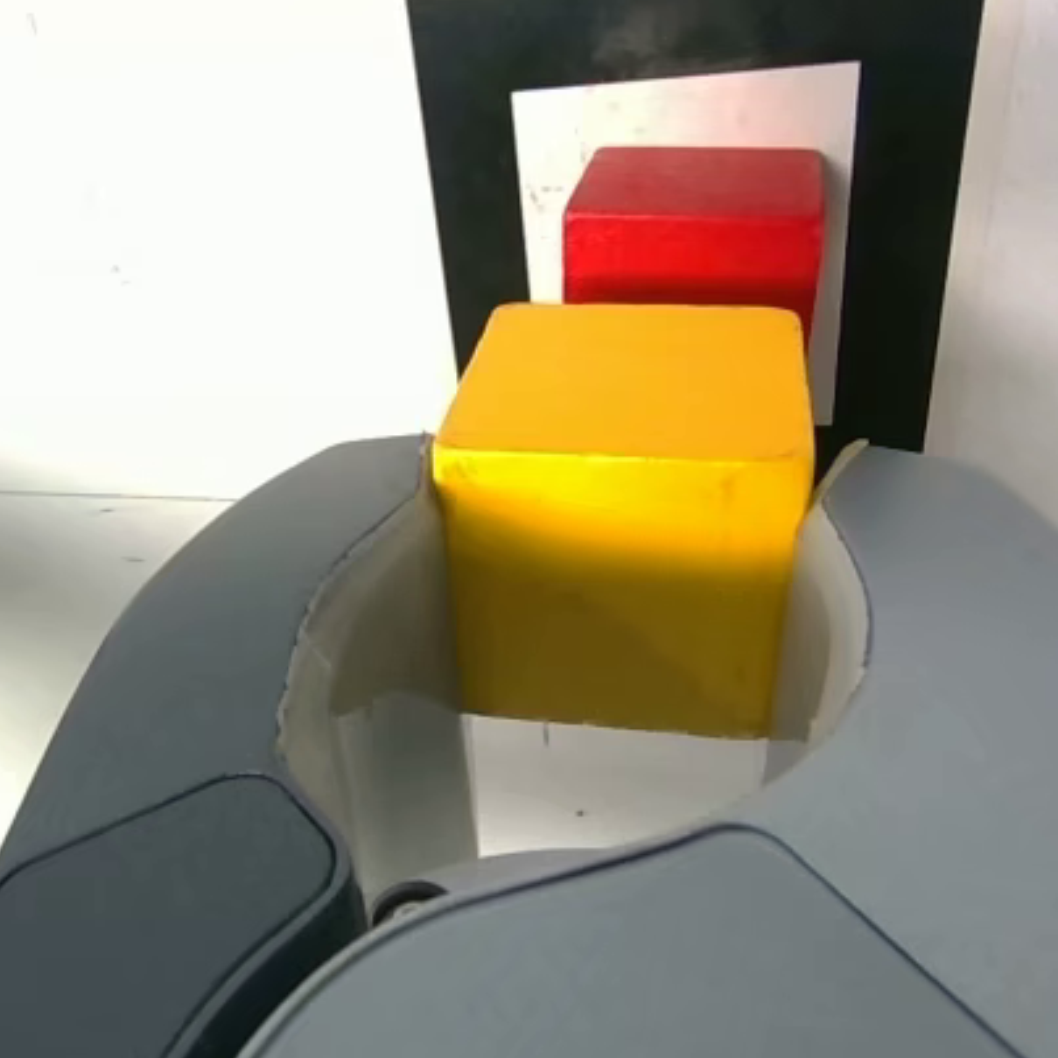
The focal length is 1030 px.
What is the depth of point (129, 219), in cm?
22.6
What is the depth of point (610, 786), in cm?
28.8
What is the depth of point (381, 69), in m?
0.195
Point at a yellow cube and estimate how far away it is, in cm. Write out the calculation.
Position in the image: (628, 515)
Opposite edges: (444, 521), (804, 521)
Apparent size = 804 − 444 = 360 px
Actual size ≈ 3.6 cm
Distance from the camera = focal length × actual size ÷ apparent size = 1030 × 3.6 ÷ 360 = 10.3 cm
